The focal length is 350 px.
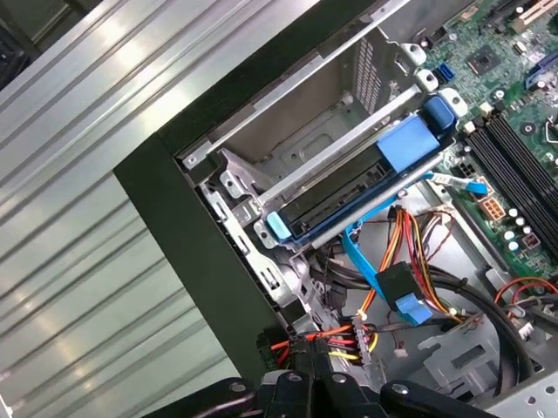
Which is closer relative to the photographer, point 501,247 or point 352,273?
point 352,273

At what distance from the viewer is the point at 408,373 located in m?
0.32

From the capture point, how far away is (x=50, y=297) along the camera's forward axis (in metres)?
0.40

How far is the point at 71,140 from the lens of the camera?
1.310 ft

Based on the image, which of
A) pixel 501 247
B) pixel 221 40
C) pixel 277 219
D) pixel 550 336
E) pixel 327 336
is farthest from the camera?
pixel 221 40

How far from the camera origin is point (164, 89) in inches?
14.97

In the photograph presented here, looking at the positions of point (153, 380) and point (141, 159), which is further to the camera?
point (153, 380)

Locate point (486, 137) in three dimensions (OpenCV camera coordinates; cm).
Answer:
(18.0, -6.6, 29.7)

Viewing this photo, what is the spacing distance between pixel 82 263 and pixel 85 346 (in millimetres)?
95

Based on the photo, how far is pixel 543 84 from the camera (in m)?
0.29

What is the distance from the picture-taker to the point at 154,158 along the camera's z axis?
192 millimetres

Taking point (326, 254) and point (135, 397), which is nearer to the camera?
point (326, 254)

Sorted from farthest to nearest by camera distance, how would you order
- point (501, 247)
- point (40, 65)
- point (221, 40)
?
point (40, 65)
point (221, 40)
point (501, 247)

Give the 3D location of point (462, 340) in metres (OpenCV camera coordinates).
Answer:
(0.143, 0.099, 0.266)

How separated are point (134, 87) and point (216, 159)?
0.854ft

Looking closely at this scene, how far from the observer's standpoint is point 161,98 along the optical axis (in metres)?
0.38

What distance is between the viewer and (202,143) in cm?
19.3

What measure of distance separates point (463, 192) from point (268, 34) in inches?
9.84

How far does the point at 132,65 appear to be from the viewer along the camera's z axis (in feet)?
1.27

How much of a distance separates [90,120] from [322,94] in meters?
0.28

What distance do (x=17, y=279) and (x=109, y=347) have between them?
0.15 meters

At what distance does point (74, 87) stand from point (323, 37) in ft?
1.14

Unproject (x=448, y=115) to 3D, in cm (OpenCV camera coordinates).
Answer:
(8.6, -5.0, 17.4)
